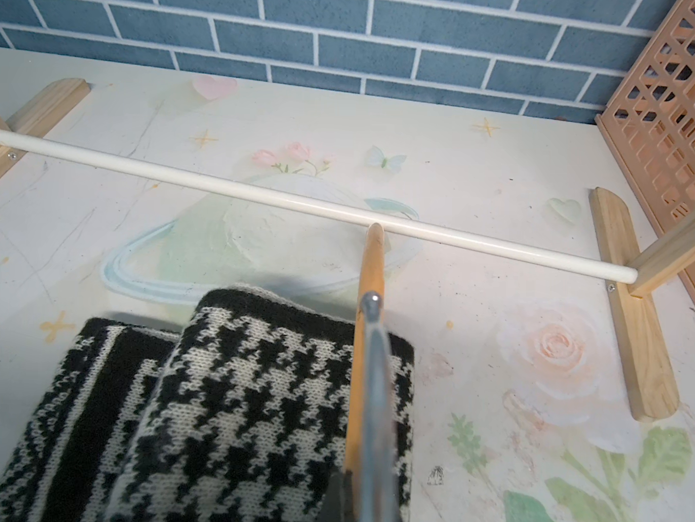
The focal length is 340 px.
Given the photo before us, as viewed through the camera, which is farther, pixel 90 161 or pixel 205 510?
pixel 90 161

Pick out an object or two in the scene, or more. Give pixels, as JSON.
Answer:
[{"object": "hanger", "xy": [366, 294]}]

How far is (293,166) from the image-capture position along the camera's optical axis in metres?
0.36

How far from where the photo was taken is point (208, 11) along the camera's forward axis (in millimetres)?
424

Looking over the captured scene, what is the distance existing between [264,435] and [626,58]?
0.55 metres

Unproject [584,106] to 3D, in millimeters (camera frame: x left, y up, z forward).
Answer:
(-318, 192, 463)

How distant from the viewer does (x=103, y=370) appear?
0.21m

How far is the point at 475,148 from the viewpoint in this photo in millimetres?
404

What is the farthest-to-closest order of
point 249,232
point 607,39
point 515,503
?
point 607,39
point 249,232
point 515,503

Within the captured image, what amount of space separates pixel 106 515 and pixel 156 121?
1.145 ft

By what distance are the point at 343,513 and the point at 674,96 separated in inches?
19.61

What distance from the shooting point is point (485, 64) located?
439 mm

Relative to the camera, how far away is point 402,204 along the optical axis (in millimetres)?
344

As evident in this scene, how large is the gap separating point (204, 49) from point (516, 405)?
0.51 m

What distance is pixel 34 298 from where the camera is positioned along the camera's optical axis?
0.26 m

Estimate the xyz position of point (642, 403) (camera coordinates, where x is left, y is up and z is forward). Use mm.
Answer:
(-214, -96, 236)

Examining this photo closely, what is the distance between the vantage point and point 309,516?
0.17 meters

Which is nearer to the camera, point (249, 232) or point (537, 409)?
point (537, 409)
